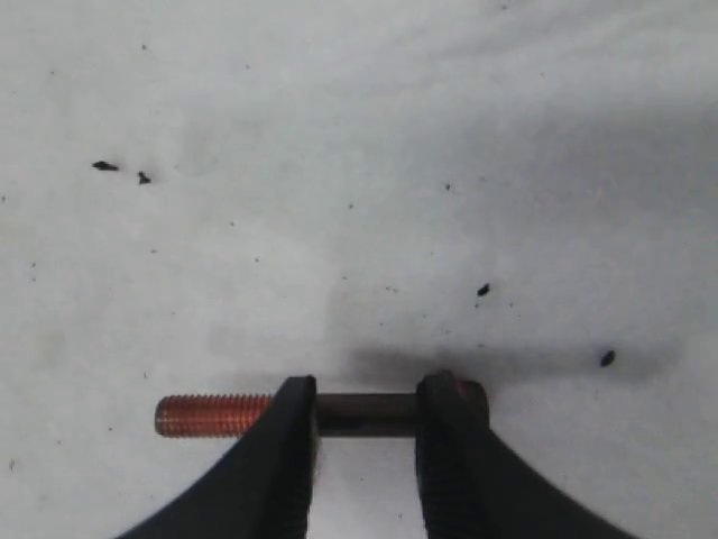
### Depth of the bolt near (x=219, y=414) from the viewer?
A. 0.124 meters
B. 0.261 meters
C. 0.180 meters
A

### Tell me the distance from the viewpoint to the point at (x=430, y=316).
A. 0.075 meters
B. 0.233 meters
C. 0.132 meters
C

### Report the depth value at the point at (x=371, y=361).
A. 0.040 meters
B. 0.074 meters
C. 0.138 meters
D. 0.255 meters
C

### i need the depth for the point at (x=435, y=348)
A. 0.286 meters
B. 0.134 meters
B

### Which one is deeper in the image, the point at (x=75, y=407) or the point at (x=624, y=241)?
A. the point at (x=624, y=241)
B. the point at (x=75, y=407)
B

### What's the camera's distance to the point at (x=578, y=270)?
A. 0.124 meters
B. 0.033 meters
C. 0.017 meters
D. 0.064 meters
A

